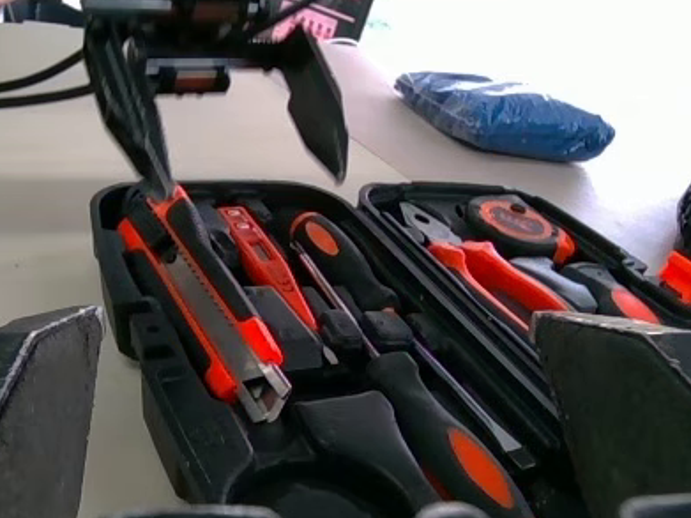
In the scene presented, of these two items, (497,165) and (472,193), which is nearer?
(472,193)

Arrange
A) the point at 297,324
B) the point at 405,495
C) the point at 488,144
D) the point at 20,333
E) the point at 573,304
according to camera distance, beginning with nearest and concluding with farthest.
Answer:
the point at 20,333 < the point at 405,495 < the point at 297,324 < the point at 573,304 < the point at 488,144

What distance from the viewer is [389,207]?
15.74 inches

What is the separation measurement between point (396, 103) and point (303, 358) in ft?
1.631

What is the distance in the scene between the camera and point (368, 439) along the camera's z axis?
222mm

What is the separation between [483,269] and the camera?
1.167 feet

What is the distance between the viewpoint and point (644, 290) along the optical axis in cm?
37.8

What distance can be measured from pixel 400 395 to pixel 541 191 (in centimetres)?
37.7

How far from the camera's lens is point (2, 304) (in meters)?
0.279

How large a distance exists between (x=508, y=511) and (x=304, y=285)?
0.137 meters

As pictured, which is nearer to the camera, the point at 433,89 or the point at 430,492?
the point at 430,492

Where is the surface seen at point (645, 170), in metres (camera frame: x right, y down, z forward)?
(0.280, -0.082, 0.691)

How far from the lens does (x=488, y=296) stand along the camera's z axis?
317mm

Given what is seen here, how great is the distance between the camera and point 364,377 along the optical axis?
0.260 metres

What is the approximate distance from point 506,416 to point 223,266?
0.398ft

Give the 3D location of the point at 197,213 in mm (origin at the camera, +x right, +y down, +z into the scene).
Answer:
(-62, -19, 289)

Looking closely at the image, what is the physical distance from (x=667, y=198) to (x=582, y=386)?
597 mm

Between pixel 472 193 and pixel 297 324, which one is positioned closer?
pixel 297 324

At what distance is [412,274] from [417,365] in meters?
0.058

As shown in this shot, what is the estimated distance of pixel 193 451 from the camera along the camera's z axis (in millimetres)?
201

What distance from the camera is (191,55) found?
0.990 feet

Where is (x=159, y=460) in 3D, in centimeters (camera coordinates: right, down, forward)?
(-6.5, 7.1, 23.6)

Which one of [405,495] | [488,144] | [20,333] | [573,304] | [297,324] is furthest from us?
[488,144]
